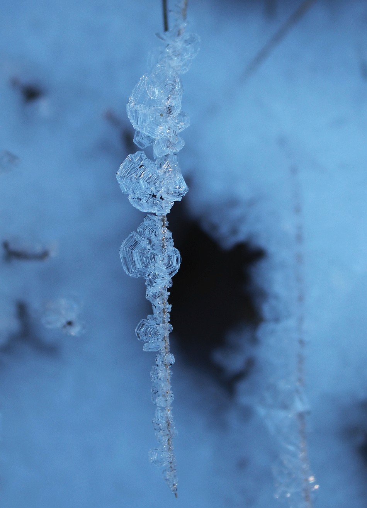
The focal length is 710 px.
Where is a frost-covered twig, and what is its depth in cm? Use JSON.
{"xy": [300, 335], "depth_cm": 13.1}
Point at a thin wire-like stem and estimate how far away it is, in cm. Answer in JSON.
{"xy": [167, 349], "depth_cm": 10.7}
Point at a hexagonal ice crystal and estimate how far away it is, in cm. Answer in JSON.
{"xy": [136, 255], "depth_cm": 10.5}
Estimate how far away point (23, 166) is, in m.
0.129
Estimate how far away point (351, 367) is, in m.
0.131
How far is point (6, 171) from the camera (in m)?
0.129
